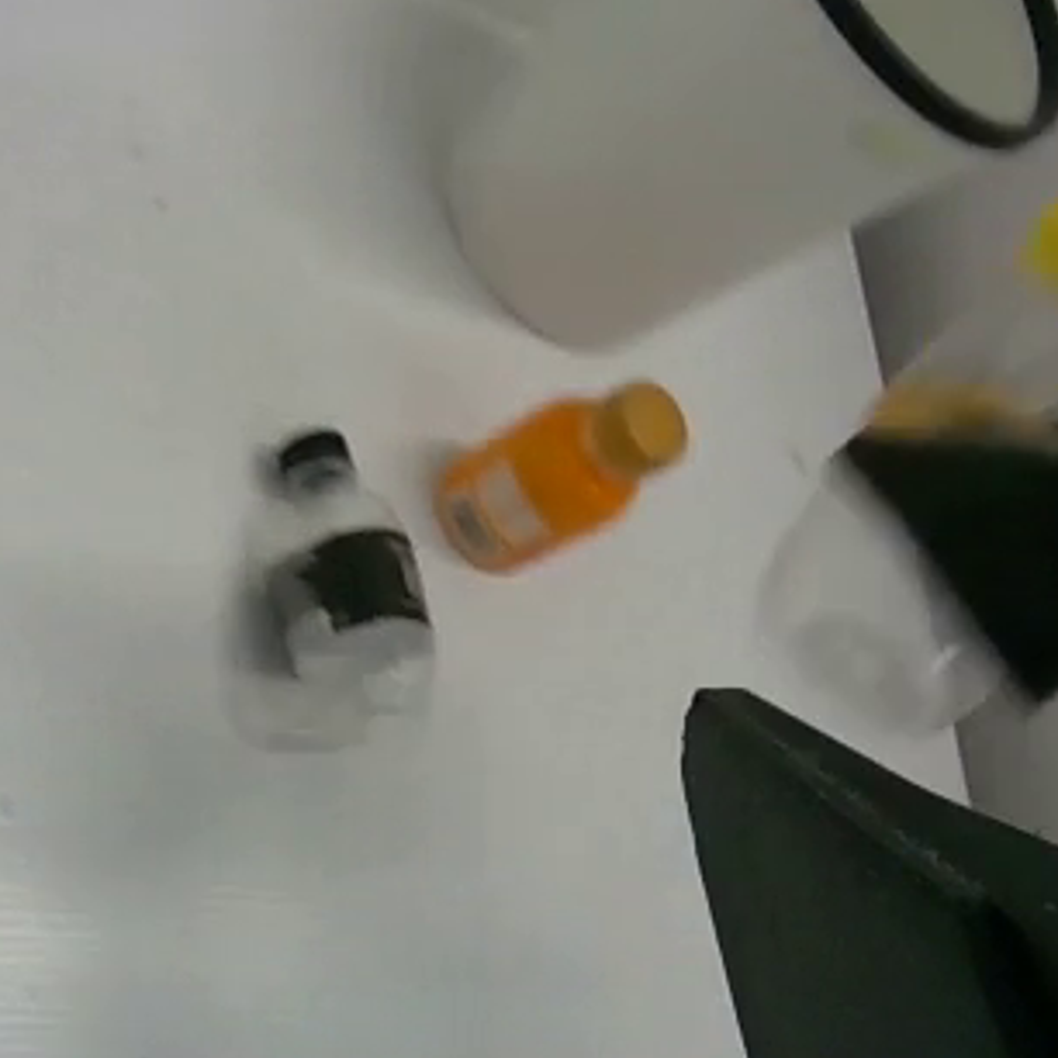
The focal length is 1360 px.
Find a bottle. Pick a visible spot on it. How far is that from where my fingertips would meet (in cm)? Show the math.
Where the fingertips would meet: at (277, 717), depth: about 14.9 cm
Bottle: at (565, 471), depth: about 58.5 cm
Ahead = object depth - fingertip depth = 58.5 - 14.9 = 43.6 cm
Right of the fingertips: about 10.7 cm
Down from the fingertips: about -5.8 cm
Distance = sqrt(ahead^2 + right^2 + down^2) = sqrt(43.6^2 + 10.7^2 + (-5.8)^2) = 45.3 cm
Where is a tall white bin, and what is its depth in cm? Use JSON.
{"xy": [824, 29], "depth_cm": 52.2}
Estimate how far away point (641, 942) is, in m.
0.626
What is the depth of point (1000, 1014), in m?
0.081
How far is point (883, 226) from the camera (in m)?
0.999
